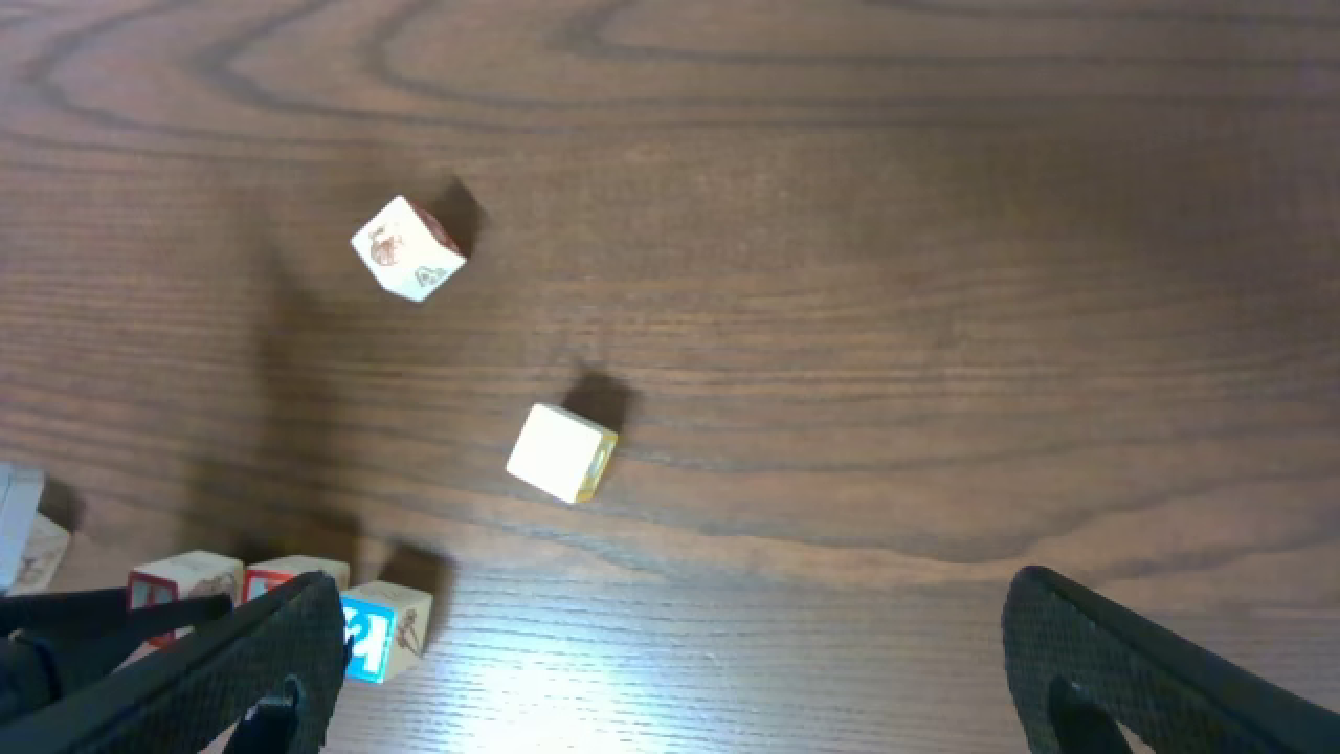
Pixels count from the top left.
Input: Suppose the lens faces south horizontally: is the white block seen at (407, 250) more to the west or east of the image centre?
Output: east
Input: If this picture were projected onto a screen, which side would the white block seen at (407, 250) be on for the audience in front: left or right?
Output: left
Input: Is the blue-lettered block seen at (388, 608) closest to the left or right edge of the photo?
Output: left
